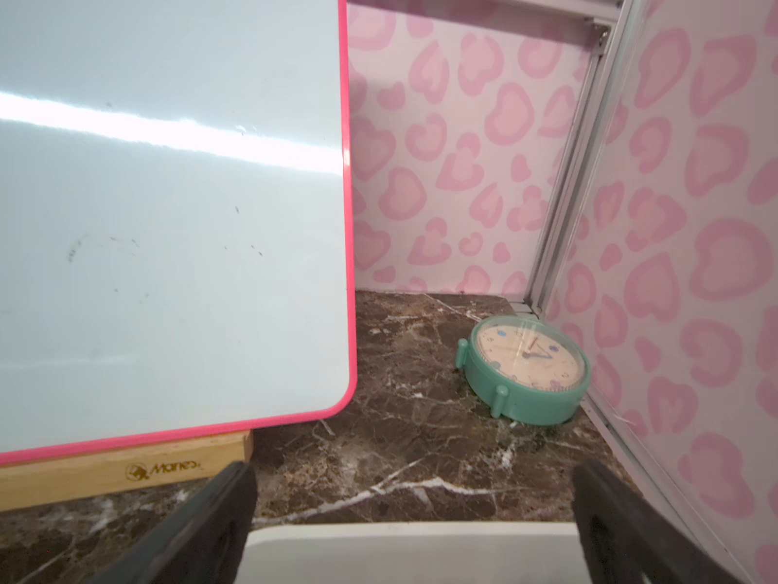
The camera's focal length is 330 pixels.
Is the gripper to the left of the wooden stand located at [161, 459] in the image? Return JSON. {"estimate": false}
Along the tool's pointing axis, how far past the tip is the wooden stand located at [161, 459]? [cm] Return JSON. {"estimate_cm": 6.4}
